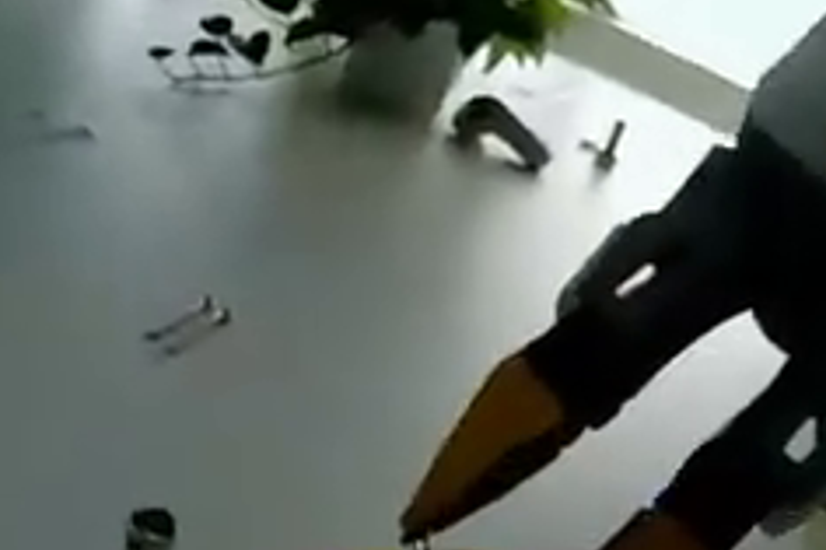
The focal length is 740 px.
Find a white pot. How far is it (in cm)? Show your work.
Position in the image: (397, 75)
Endpoints: (344, 73), (456, 73)
Size in pixels = 456 − 344 = 112 px
Physical size ≈ 13.3 cm
Distance from the camera = focal length × physical size / size in pixels = 740 × 13.3 / 112 = 87.9 cm
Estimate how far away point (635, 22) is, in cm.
233.8
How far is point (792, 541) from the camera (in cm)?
36.3
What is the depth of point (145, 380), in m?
0.33
